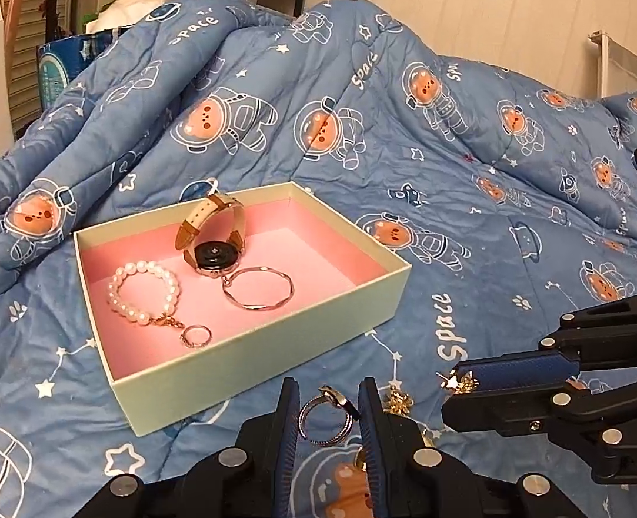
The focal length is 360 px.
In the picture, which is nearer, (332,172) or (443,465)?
(443,465)

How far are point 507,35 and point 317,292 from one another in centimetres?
140.5

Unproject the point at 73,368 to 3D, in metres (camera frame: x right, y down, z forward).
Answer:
(-0.152, 0.063, 0.178)

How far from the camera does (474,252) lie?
1.188 ft

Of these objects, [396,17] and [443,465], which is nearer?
[443,465]

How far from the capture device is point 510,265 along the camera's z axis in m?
0.356

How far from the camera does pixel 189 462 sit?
6.03 inches

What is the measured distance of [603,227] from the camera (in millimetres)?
541

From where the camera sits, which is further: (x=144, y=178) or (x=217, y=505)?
(x=144, y=178)

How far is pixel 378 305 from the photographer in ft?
0.790

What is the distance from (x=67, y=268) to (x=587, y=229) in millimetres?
747

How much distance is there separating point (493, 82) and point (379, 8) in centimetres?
25.0

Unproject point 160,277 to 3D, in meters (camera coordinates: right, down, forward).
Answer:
(-0.122, 0.012, 0.261)

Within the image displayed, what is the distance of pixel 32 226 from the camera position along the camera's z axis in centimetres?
23.1

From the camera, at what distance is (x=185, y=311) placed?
24.0cm

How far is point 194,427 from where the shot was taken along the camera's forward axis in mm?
173

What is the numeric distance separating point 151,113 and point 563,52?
1512 millimetres

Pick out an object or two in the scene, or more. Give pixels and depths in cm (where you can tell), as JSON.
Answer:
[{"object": "silver ring", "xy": [324, 421]}, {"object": "box", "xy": [268, 351], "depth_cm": 18.8}, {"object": "bed", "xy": [445, 198], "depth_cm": 46.7}]
